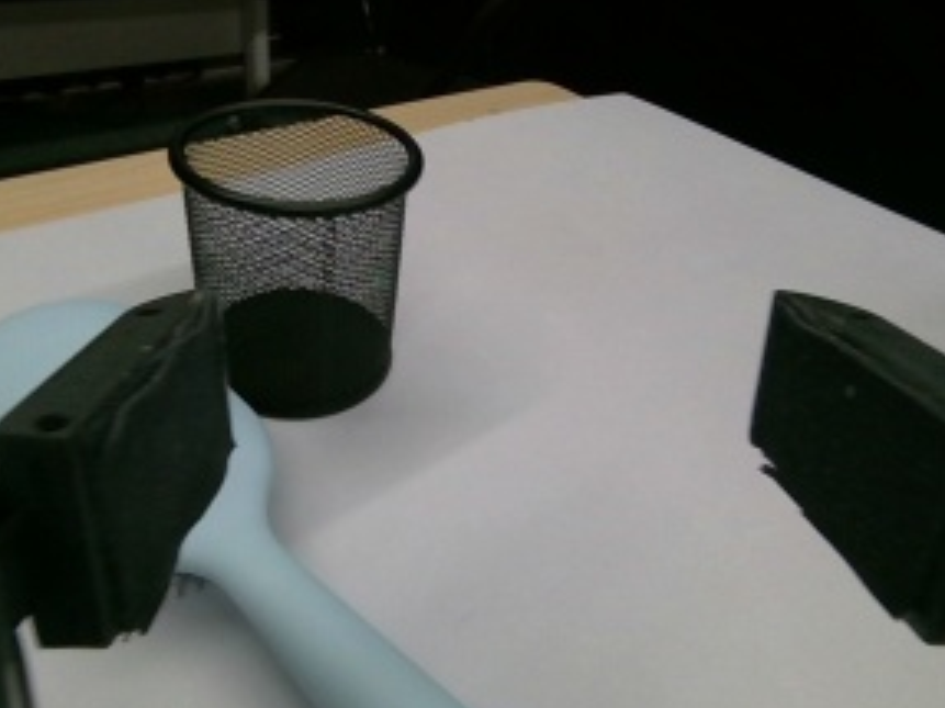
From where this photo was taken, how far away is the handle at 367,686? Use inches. 7.1 inches.
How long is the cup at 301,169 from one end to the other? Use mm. 127 millimetres.
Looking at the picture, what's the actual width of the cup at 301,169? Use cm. 7.5 centimetres.
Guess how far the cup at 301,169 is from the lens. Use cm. 29.8 centimetres.
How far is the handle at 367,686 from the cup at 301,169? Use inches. 7.9 inches.
